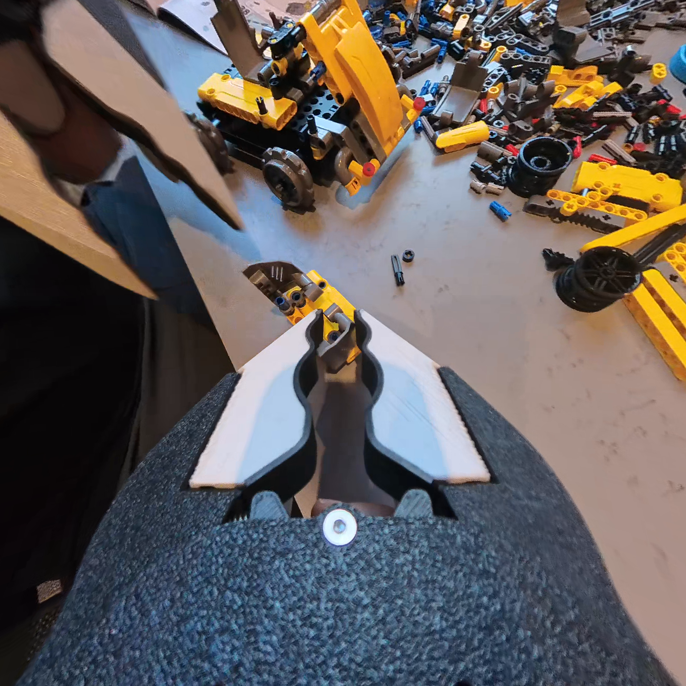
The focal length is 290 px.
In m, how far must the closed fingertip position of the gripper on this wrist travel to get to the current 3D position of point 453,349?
0.07

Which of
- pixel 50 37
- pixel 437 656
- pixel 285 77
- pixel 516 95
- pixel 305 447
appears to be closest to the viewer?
pixel 437 656

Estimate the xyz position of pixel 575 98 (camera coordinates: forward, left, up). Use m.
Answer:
(0.206, -0.167, 0.175)

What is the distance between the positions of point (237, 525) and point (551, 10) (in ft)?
1.33

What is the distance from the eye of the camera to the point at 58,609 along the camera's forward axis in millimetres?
178

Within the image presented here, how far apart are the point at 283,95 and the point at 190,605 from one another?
251mm

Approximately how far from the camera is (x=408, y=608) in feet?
0.14

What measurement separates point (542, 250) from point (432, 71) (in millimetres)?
188

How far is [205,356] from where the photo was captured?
0.887ft

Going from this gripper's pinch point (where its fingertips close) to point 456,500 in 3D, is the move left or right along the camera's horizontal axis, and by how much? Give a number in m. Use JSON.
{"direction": "right", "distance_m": 0.024}

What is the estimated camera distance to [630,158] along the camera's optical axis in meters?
0.19

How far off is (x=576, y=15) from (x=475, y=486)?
1.149 feet

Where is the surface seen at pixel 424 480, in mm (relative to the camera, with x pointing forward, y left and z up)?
(64, -18, -30)

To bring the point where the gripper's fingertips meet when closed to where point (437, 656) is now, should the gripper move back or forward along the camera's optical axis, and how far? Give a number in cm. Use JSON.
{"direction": "back", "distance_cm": 11.4}

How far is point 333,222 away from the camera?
0.670 ft

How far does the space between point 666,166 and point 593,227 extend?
6.2 cm

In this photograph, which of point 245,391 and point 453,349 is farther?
point 453,349

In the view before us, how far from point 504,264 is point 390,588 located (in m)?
0.19

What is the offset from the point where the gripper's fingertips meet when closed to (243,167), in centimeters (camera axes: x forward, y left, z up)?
(7.7, 7.9, 12.6)

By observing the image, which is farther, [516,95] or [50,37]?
[516,95]

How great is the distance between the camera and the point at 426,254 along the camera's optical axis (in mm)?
188

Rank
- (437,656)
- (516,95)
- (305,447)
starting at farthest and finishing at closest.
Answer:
(516,95) → (305,447) → (437,656)

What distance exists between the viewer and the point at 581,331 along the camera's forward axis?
0.531ft

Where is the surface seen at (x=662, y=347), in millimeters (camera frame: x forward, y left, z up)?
(152, -168, -2)

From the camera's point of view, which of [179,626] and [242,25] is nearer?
[179,626]

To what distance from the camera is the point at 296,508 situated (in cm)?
15.3

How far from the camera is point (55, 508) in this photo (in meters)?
0.21
